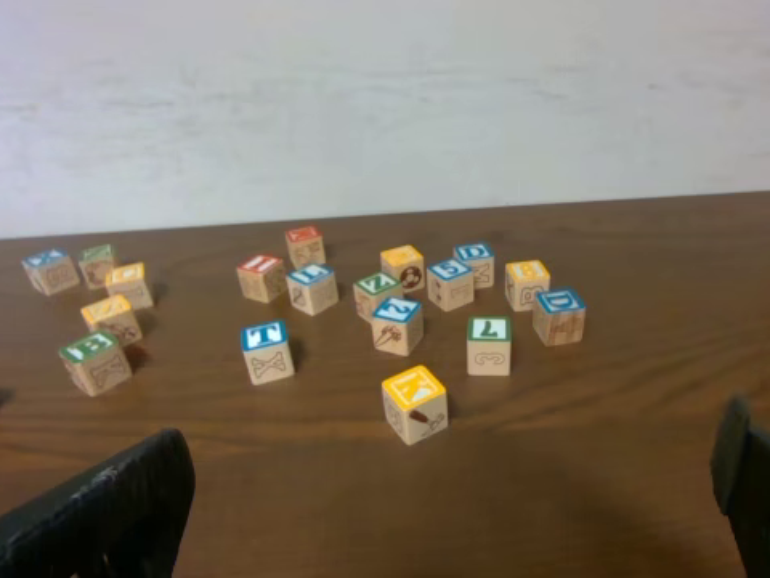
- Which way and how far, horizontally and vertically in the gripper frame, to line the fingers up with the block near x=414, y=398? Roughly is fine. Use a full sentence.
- To center the block near x=414, y=398 on the tool axis, the gripper moves 20 millimeters left and 115 millimeters down.
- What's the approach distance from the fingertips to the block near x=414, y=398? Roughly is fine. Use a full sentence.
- Along where the gripper points, the separation between its tips and the block near x=414, y=398 is 178 millimeters.
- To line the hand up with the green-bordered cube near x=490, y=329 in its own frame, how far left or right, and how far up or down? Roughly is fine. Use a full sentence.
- To line the gripper up with the green-bordered cube near x=490, y=329 in its own frame, it should move 27 millimeters right and 105 millimeters down.
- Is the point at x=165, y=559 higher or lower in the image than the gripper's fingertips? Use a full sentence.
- In the image, the point at x=165, y=559 appears lower than the gripper's fingertips.
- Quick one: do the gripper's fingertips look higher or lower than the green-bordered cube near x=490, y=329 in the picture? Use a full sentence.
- The gripper's fingertips are lower in the picture.
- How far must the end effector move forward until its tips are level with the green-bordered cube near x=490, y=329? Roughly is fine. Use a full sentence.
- In the gripper's forward direction, the gap from the tips to the green-bordered cube near x=490, y=329 measures 243 millimeters.
